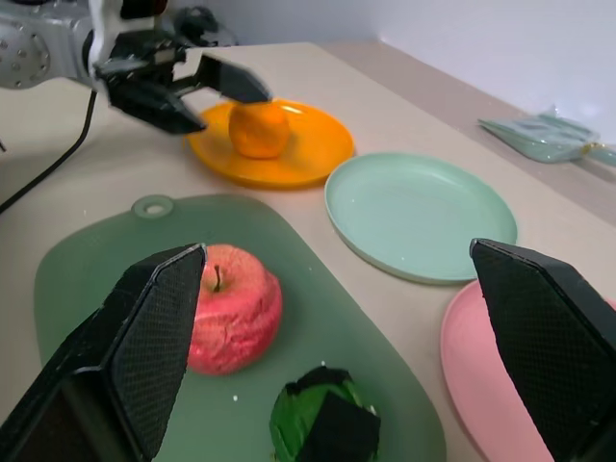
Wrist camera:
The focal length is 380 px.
Question: hey which is further back, pixel 141,299 or pixel 204,189
Answer: pixel 204,189

Question: What's the distance between pixel 464,397 and pixel 594,205?
Answer: about 35.6 cm

Question: 30 cm — is the round orange fruit at 260,129 closer than that to the camera? Yes or no?
Answer: no

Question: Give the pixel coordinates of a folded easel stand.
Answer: I can't answer that: there isn't a folded easel stand in the photo.

Question: Estimate depth: the orange-yellow plate.
Answer: about 48.5 cm

